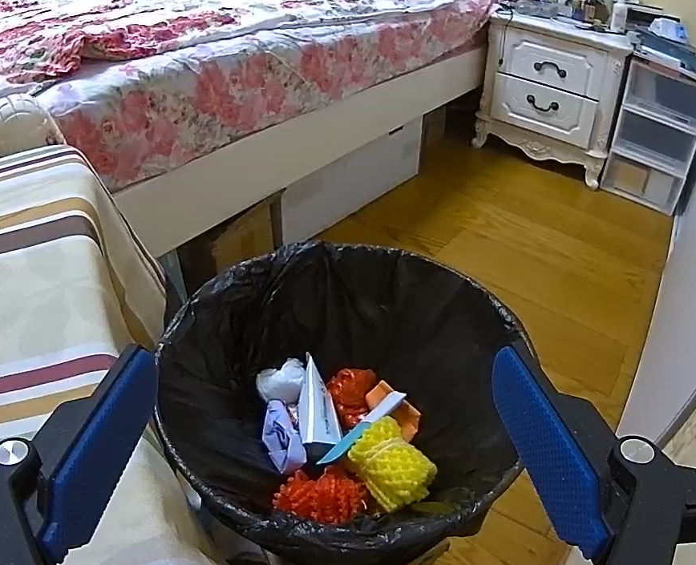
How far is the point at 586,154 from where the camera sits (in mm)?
1616

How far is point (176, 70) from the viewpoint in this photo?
753 mm

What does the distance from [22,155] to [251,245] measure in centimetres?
77.2

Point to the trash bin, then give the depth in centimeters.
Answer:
(237, 338), 41.4 centimeters

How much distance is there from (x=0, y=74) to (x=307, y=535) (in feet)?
2.61

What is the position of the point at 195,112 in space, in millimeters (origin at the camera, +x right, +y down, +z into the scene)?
(-277, -304, 828)

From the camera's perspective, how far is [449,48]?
4.741 ft

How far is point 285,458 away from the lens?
366mm

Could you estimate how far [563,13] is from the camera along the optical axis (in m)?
1.55

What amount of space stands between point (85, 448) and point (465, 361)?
35.7 cm

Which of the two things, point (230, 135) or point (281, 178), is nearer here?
point (230, 135)

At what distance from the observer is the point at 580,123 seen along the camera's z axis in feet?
5.13

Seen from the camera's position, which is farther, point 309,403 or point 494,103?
point 494,103

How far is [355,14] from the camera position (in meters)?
1.09

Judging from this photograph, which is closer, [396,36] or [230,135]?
[230,135]

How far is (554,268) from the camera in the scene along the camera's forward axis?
4.319ft

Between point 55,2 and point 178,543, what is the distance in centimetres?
215.5

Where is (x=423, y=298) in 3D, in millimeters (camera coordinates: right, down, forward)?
(66, 14, 426)
